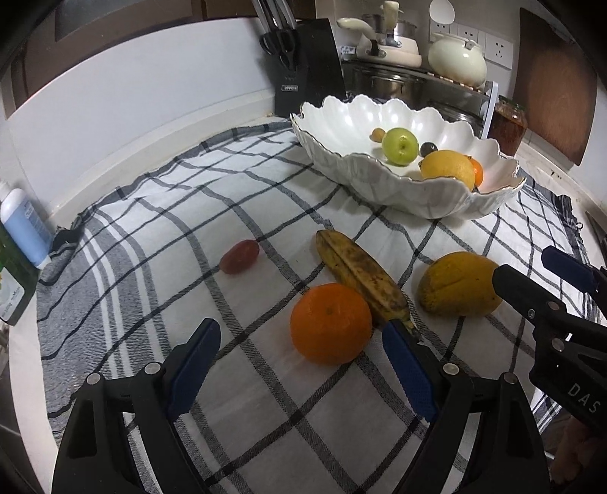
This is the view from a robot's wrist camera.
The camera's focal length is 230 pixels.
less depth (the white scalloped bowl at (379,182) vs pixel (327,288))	pixel (327,288)
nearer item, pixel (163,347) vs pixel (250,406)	pixel (250,406)
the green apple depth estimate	9 inches
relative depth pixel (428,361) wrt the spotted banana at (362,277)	-3 inches
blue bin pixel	blue bin not visible
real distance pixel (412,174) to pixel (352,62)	17 inches
